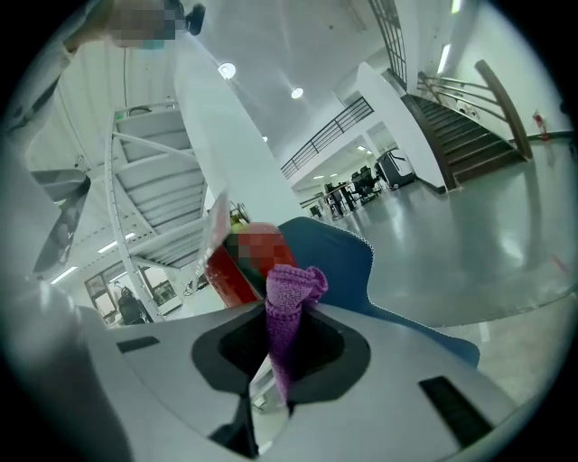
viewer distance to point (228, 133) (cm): 46.0
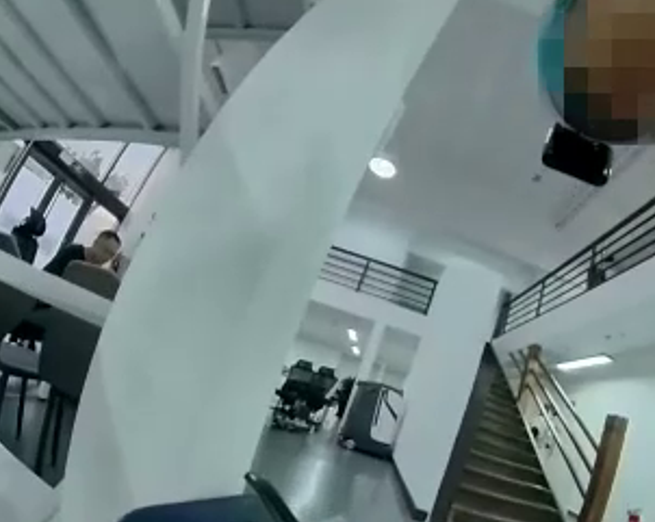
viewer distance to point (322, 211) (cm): 64.1
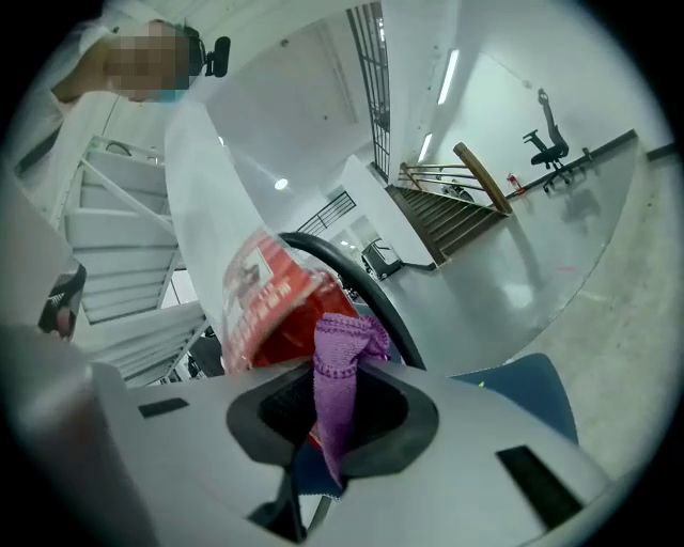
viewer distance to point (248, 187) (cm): 444.7
